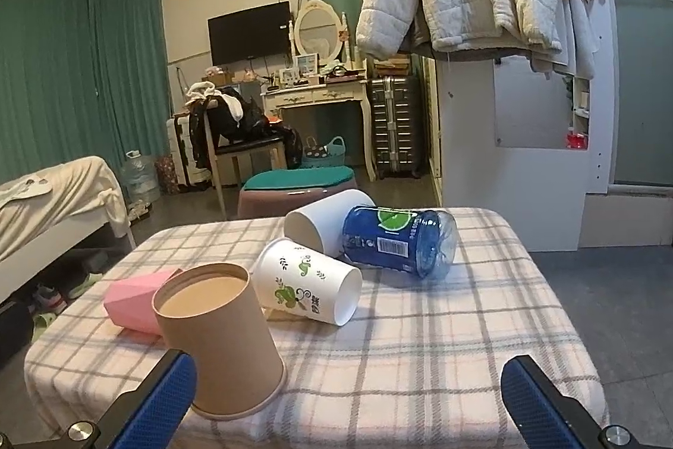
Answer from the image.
Query: If a divider is placed between the blue bottle near [398, 239] and the printed white cup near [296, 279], on which side of it in the image does the printed white cup end up, left or right?
Options: right | left
Result: left
Query: Suppose this picture is shown in a mirrored, selfie-style preview. Does the printed white cup appear on the left or right side of the blue bottle near [398, 239]?
Options: right | left
Result: right
